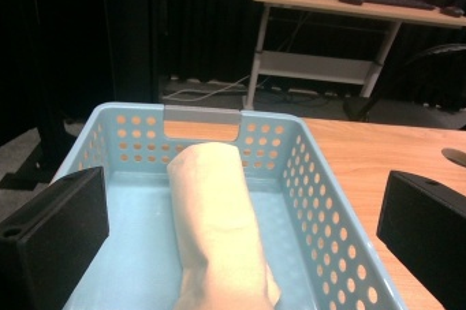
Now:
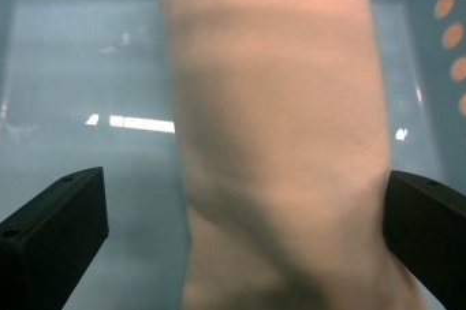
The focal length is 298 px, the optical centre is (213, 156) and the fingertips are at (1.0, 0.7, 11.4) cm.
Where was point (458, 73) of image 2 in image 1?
[308, 241]
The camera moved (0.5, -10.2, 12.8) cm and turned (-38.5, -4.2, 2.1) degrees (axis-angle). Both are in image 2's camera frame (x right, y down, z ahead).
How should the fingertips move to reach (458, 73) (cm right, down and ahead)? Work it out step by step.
In image 1: (308, 241)
Lens distortion: small
Without the rotation = (308, 241) rotated by (38.5, 4.2, -2.1) degrees = (338, 27)
Parallax in x = 338 - 458 = -120 px
Pixels from centre = 338 - 213 = 125 px
Depth = (focal length * move right - pixels from centre * move ahead) / parallax = (298 * 0.5 - 125 * 12.8) / (-120) = (149 - 1600) / (-120) = -1451 / (-120) = 12.1 cm
Right of the camera ~ 10.1 cm
Down from the camera ~ -3.4 cm
Offset = (right, down, depth) - fingertips = (10.1, -3.4, 12.1) - (1.0, 0.7, 11.4) = (9.1, -4.1, 0.7) cm
Would closing now pinch that exact spot? no
